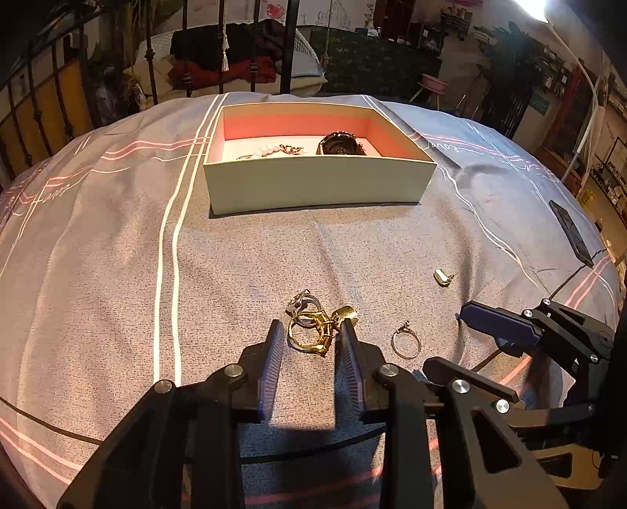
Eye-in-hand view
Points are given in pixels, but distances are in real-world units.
the spot at pixel (x=212, y=112) → the spot at pixel (x=375, y=370) length = 40.2 centimeters
the spot at pixel (x=189, y=284) → the spot at pixel (x=130, y=304) length = 4.4 centimeters
the spot at pixel (x=397, y=413) → the spot at pixel (x=157, y=260) length = 16.1 centimeters
the spot at pixel (x=220, y=401) camera depth = 6.2 centimeters
closer one (the spot at pixel (x=189, y=284), the spot at pixel (x=212, y=112)) = the spot at pixel (x=189, y=284)
